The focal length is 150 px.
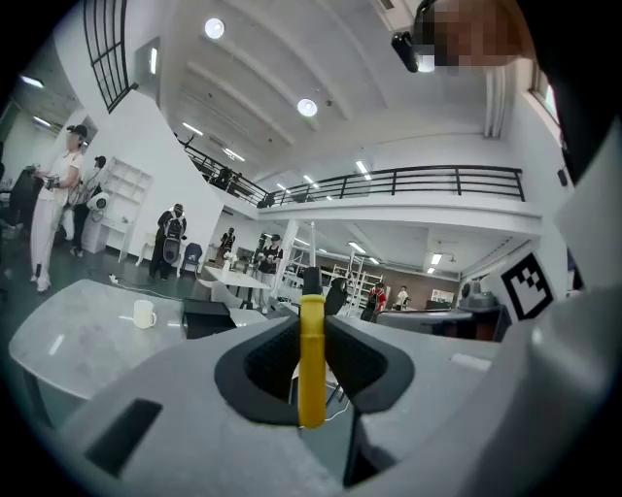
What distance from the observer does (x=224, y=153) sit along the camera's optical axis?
6765mm

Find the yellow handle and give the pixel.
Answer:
(312, 358)

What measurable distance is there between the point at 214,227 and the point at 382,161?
15.901 feet

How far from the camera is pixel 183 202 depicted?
278.7cm

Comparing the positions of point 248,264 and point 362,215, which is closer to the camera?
point 362,215

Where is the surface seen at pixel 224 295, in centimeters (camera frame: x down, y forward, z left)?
(49.6, 126.4, 84.5)

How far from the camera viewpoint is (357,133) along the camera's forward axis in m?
4.152

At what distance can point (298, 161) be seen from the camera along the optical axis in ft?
18.805

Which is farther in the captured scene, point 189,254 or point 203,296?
point 189,254

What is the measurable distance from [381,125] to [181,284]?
6.805 m

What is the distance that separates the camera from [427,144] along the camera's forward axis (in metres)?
2.659

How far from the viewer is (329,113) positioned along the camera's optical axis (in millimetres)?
4313

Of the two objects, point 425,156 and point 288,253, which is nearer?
point 425,156

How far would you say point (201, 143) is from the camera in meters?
5.700

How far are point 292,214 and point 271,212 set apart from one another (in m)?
1.235

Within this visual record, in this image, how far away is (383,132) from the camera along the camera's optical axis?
3.576 metres

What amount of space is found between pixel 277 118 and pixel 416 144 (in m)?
5.400

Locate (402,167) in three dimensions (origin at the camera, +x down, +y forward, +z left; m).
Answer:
(-1.862, 2.952, -2.181)
